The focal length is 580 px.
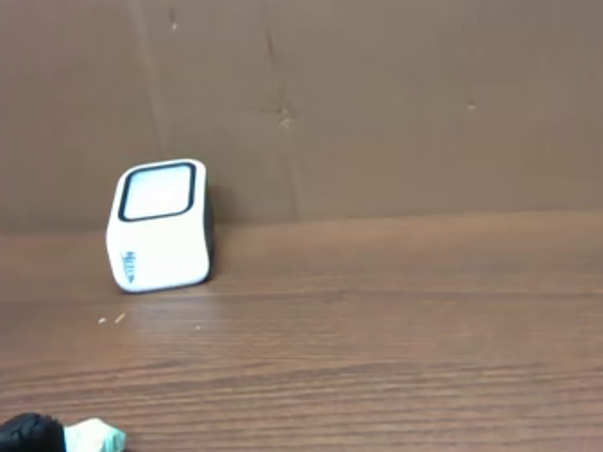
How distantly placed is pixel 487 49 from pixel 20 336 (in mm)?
494

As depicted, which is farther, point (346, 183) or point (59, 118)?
point (59, 118)

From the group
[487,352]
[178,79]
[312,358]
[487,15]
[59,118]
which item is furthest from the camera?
[59,118]

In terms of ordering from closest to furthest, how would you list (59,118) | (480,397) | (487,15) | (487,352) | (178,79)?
(480,397)
(487,352)
(487,15)
(178,79)
(59,118)

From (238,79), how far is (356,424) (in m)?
0.39

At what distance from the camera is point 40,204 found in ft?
2.45

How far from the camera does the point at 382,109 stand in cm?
58.8

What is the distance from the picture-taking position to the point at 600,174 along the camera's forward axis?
0.56 m

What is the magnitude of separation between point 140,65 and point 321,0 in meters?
0.21

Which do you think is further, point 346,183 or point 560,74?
point 346,183

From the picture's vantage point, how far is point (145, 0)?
599mm

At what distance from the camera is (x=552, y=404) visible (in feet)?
1.11

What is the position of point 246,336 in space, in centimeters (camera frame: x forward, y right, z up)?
(45.9, -4.2, -8.7)

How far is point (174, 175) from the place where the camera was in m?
0.59

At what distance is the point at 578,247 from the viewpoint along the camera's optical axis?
50.8 centimetres

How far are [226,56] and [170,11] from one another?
7.0cm

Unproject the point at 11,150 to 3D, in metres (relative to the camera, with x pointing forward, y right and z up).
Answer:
(0.723, -0.347, 0.090)

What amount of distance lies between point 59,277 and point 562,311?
1.587 feet

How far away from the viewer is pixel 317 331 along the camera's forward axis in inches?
17.77

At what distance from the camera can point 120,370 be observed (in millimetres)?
444

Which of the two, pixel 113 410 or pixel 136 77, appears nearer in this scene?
pixel 113 410

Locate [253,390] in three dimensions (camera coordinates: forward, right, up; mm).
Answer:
(399, -32, -113)

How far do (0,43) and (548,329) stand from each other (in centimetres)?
63.2
